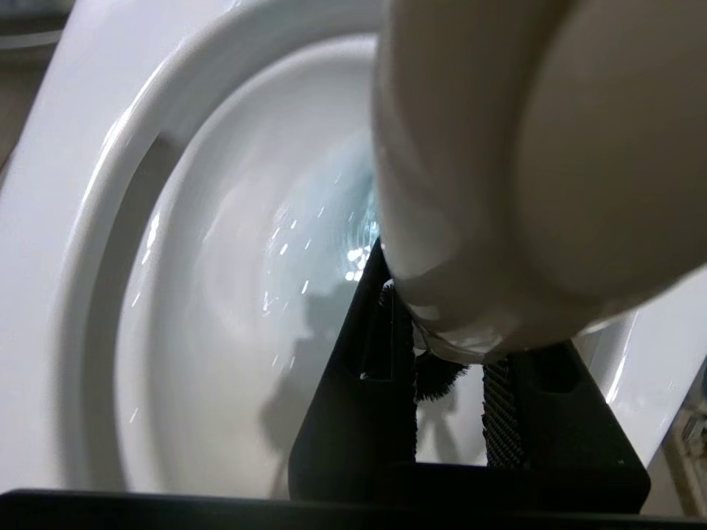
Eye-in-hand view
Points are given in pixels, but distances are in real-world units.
**Question:** how far is it the spot at (72, 352) to the spot at (26, 415)
**Answer:** 33 millimetres.

**Question:** Between the spot at (235, 474) and the spot at (78, 255), what's closest to the camera?
**Answer:** The spot at (78, 255).

**Question:** Distance between the spot at (78, 255) and the spot at (448, 425) please
**Answer:** 246 millimetres.

